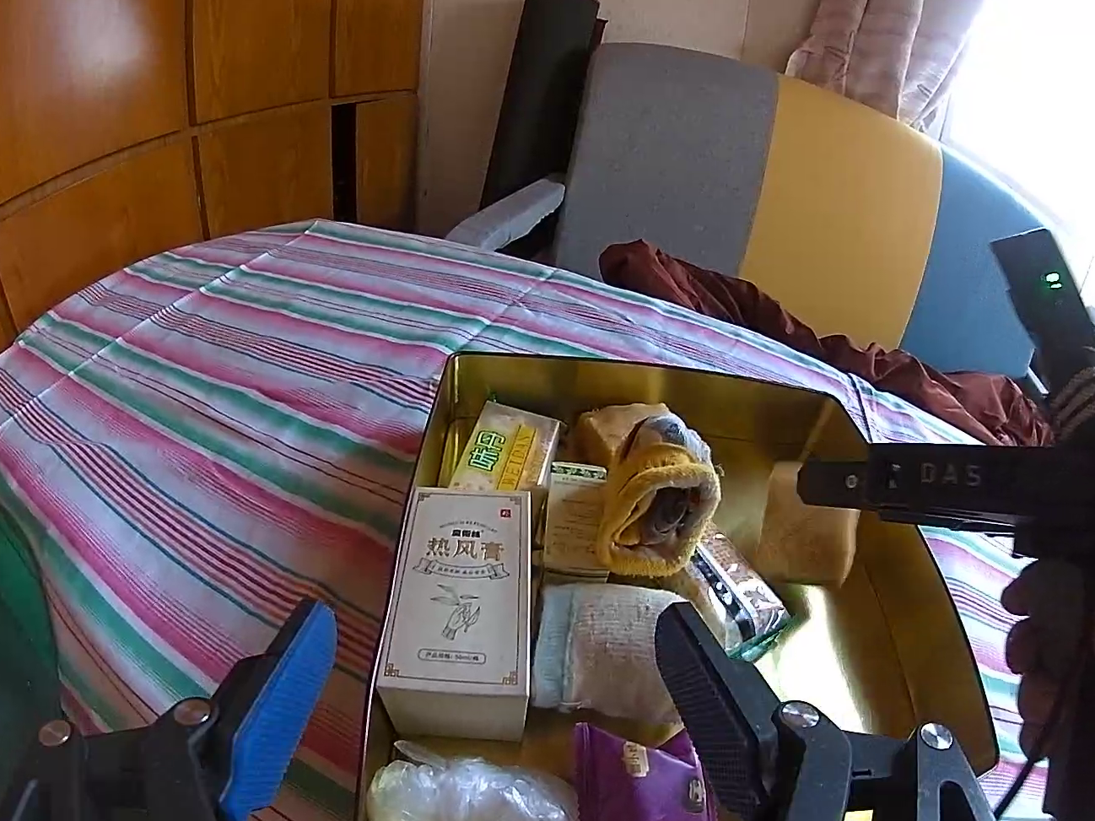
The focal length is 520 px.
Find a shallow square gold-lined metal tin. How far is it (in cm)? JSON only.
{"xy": [878, 650], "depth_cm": 22.2}
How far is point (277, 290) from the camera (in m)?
0.49
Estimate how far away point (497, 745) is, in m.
0.19
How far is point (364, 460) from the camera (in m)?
0.31
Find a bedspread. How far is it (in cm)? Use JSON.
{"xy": [199, 441], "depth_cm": 31.5}
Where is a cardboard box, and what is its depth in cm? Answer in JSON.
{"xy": [456, 628], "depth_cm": 17.6}
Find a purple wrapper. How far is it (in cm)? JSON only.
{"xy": [634, 791], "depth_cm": 14.2}
